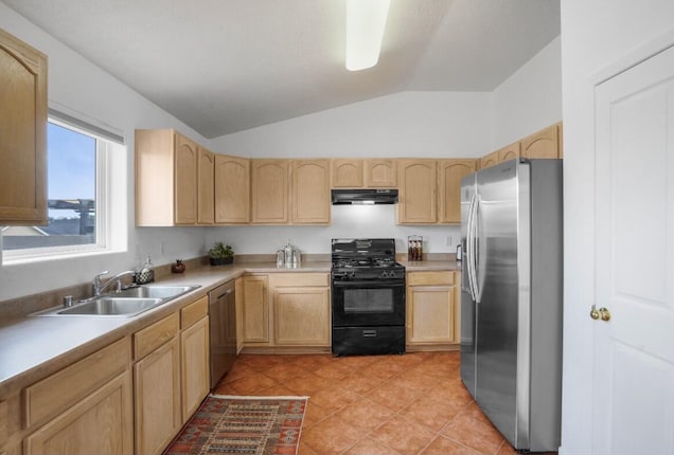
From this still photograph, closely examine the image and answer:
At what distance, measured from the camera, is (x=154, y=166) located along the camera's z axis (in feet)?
8.27

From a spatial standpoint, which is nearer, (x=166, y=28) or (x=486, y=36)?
(x=166, y=28)

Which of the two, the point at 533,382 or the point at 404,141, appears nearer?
the point at 533,382

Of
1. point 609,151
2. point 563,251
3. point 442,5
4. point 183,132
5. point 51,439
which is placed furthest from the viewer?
point 183,132

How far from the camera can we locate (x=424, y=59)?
10.2 feet

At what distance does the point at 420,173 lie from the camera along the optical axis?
3.62 m

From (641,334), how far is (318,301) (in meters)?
2.44

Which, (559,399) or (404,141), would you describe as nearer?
(559,399)

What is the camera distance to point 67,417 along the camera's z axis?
45.2 inches

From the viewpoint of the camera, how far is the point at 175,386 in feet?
6.23

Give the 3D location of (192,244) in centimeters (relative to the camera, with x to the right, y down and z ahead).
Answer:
(-158, 19, 350)

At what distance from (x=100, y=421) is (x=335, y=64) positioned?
2.75 metres

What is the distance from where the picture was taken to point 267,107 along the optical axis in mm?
3338

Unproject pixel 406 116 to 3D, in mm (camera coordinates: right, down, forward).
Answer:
(852, -1358, 3922)

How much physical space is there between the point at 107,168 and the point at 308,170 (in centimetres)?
185

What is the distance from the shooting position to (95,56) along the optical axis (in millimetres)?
2017

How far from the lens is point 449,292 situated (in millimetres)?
3316

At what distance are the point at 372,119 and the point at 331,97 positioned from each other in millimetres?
642

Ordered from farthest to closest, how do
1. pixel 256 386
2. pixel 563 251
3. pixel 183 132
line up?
1. pixel 183 132
2. pixel 256 386
3. pixel 563 251

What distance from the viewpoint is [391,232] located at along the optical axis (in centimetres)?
389

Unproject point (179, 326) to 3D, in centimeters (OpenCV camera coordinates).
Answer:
(-96, 60, 196)

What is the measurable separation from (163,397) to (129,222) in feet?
4.44

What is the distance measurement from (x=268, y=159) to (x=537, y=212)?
2.68m
